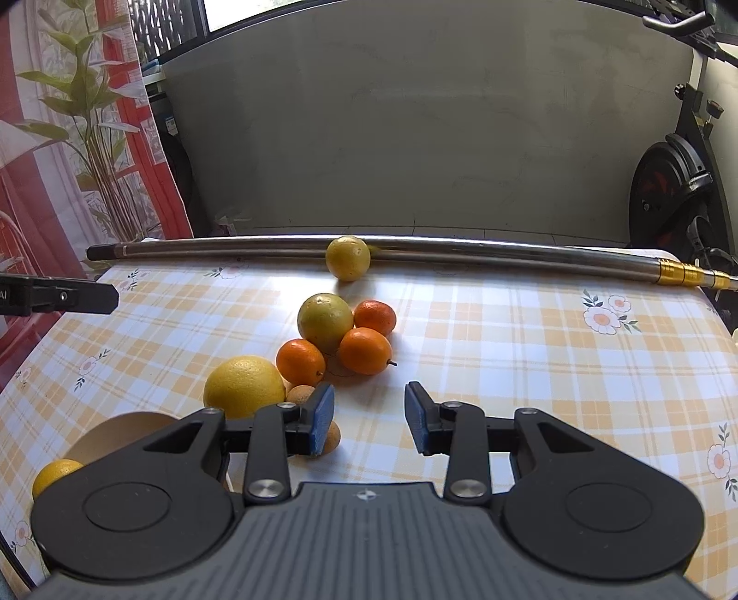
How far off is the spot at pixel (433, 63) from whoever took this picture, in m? 0.984
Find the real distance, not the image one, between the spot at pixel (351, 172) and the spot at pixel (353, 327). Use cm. 121.6
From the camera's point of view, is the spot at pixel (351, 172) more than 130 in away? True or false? False.
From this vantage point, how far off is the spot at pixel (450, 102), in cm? 106.4
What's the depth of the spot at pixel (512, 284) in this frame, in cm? 32.6
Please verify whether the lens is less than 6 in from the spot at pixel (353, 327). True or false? False.
